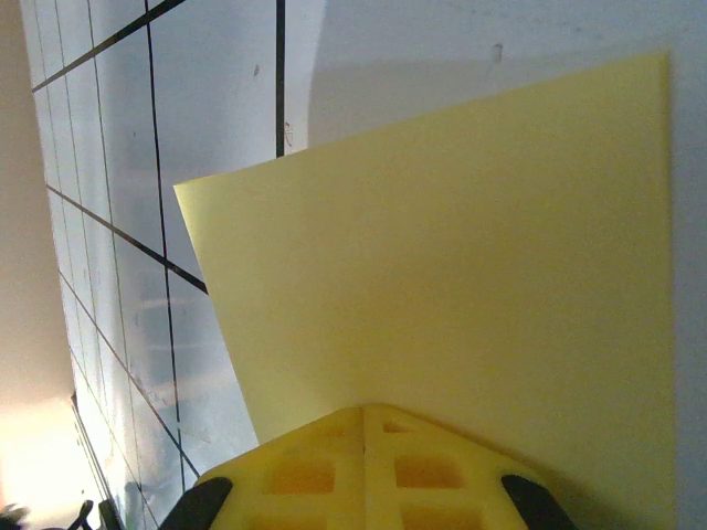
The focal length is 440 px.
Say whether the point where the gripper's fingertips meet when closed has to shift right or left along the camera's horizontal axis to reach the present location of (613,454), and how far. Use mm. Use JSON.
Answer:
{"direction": "right", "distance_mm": 33}

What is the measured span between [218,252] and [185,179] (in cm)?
6.2

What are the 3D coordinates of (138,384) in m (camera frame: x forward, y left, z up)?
(0.279, 0.138, -0.074)

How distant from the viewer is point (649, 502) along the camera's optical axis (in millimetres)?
56

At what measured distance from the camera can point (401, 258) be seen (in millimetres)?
78

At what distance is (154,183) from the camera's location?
19.4 centimetres

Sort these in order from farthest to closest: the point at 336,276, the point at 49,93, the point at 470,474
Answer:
the point at 49,93 > the point at 336,276 > the point at 470,474

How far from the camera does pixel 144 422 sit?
283mm

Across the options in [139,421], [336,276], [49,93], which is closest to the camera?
[336,276]

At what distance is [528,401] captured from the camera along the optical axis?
0.217 ft

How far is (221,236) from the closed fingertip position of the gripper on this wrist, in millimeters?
61

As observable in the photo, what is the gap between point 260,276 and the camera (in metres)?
0.108

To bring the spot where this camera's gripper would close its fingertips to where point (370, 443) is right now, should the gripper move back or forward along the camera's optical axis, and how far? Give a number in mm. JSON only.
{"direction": "back", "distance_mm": 20}

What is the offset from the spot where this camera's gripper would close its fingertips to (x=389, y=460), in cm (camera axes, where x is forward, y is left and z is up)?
(-2.5, -0.4, 0.4)

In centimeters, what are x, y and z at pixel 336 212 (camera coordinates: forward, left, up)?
(8.6, 0.3, 1.1)

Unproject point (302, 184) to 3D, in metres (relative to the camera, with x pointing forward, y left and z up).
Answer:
(0.091, 0.011, 0.018)

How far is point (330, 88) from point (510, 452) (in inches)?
3.07

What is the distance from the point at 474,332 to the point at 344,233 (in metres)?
0.031

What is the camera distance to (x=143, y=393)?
0.271 m

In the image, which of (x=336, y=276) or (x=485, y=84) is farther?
(x=336, y=276)

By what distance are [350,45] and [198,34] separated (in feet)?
0.256

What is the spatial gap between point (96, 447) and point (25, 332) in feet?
0.637

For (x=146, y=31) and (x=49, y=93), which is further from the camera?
(x=49, y=93)

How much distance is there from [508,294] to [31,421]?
2.440 feet

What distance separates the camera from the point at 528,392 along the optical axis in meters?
0.066

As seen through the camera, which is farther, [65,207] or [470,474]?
[65,207]

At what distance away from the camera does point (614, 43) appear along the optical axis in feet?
0.171
